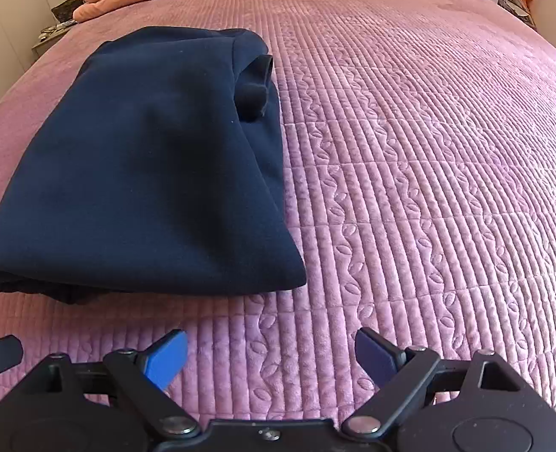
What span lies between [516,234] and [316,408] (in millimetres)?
219

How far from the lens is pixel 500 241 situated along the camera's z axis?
215 millimetres

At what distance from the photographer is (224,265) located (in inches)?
6.67

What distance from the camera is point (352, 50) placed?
40.7 centimetres

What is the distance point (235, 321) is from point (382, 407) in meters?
0.139

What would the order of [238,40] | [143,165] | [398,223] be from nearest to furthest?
1. [143,165]
2. [398,223]
3. [238,40]

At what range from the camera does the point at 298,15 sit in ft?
1.705

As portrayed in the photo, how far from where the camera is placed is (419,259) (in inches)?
8.19

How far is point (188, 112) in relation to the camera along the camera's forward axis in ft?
0.661

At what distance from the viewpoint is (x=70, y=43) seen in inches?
23.91

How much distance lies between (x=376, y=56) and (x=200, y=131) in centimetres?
33.5

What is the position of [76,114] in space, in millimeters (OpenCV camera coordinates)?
(-153, -90, 199)

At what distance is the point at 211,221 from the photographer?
0.175 m

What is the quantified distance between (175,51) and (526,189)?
356mm

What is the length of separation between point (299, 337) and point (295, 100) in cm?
24.6

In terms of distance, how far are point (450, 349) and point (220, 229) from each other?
16.0 cm

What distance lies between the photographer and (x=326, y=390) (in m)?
0.162

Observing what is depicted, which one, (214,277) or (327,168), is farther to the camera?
(327,168)

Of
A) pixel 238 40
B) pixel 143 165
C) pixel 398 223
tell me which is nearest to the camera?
pixel 143 165

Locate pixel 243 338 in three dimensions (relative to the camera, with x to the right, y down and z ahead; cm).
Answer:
(-2.1, 6.7, 18.1)

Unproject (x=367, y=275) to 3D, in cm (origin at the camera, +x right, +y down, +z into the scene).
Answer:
(5.9, 3.2, 20.3)

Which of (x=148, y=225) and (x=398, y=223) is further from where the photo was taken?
(x=398, y=223)
